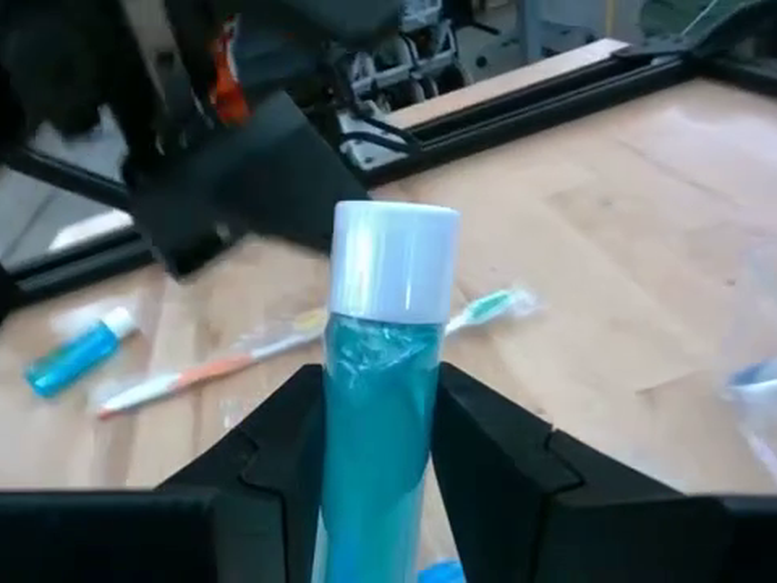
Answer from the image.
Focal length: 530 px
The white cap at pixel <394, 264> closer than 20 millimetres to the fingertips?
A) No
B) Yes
A

